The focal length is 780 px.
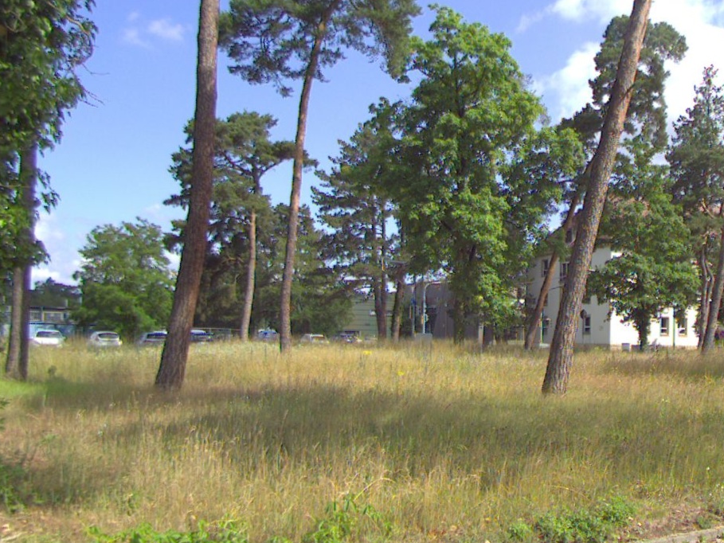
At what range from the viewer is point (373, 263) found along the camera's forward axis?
68.1 meters

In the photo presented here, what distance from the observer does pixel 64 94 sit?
584cm

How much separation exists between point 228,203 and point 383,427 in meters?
33.9

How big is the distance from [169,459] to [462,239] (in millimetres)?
39062

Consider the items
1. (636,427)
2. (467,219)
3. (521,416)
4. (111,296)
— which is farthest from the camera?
(111,296)

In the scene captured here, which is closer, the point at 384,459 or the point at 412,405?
the point at 384,459

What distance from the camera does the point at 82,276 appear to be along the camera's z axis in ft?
221

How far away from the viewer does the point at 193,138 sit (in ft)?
54.3

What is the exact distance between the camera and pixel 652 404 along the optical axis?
977 centimetres

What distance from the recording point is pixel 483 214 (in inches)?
1562

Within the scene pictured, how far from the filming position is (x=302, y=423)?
27.9 ft

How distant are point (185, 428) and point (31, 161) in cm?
334

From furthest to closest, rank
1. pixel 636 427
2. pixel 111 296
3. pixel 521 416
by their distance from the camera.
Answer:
pixel 111 296, pixel 521 416, pixel 636 427

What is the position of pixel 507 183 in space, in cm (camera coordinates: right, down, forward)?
(813, -467, 4300)

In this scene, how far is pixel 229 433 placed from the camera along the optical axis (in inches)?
289

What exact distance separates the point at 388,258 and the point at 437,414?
57.4 m

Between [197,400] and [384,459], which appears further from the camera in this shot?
[197,400]

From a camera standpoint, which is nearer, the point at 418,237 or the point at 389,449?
the point at 389,449

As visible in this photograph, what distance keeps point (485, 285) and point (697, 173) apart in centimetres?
2957

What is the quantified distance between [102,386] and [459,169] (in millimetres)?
29193

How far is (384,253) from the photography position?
67.1 metres

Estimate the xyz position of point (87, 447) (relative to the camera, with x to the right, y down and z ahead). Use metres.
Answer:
(-2.45, 1.54, 7.34)

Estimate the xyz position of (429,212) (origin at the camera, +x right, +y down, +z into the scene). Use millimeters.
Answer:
(3651, -2914, 41100)
